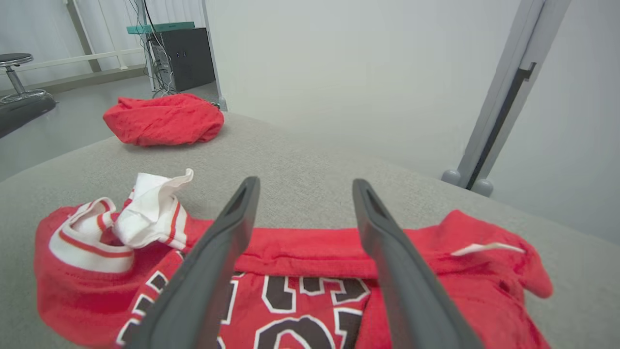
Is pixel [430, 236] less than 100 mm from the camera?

No

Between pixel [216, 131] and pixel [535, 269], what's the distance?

447 mm

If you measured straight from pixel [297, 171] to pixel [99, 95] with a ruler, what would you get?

2498 mm

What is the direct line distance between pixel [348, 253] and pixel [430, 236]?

65 mm

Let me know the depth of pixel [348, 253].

161 mm

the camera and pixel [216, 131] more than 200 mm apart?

Yes

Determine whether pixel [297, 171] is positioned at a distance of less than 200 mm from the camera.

No

